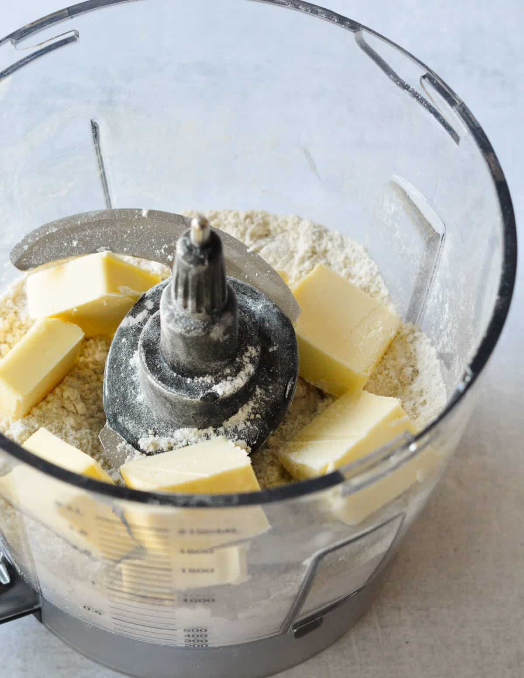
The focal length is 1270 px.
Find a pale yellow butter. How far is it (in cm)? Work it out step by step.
Location: (194, 469)
Edge pixels: (120, 472), (251, 468)
Span in the image = √((251 - 120)² + (472 - 468)²) = 131 px
Actual span ≈ 4.3 cm
Depth = focal length × actual span / span in the image = 1270 × 4.3 / 131 = 41.7 cm
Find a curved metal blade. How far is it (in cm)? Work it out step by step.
Location: (145, 246)
Edge pixels: (31, 232), (283, 280)
Span in the image = √((283 - 31)² + (280 - 232)²) = 257 px
Actual span ≈ 10.2 cm
Depth = focal length × actual span / span in the image = 1270 × 10.2 / 257 = 50.4 cm
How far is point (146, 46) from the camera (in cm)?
54.0
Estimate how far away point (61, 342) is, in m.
0.484
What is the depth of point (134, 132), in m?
0.565
